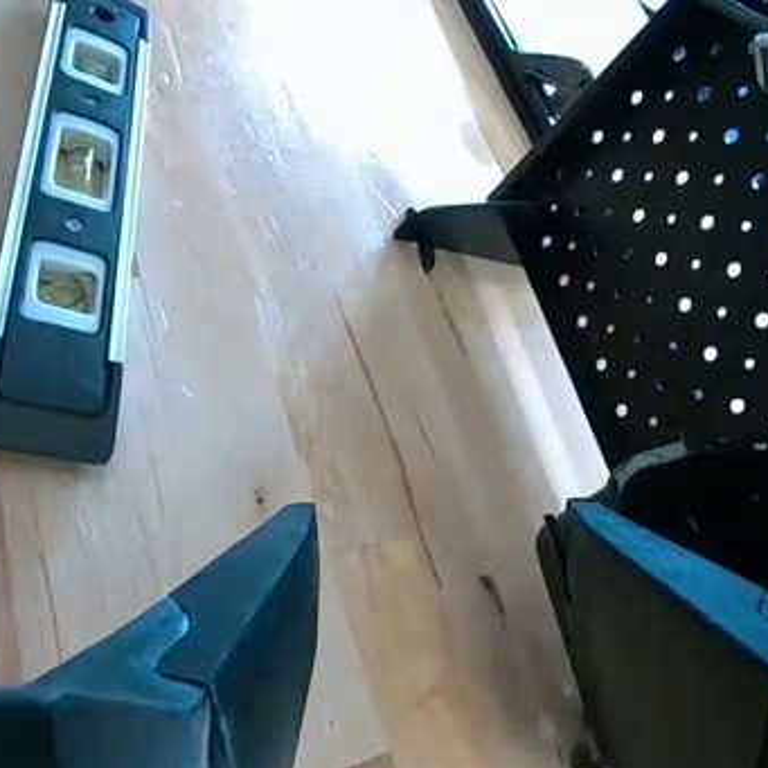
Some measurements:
(1) If the photo were rotated a quarter turn counterclockwise, would the dark level end up nearer the top or bottom?
Solution: Bottom.
(2) Gust hitting the dark level on its outward-facing side: would it move right or left in the photo?
Solution: Right.
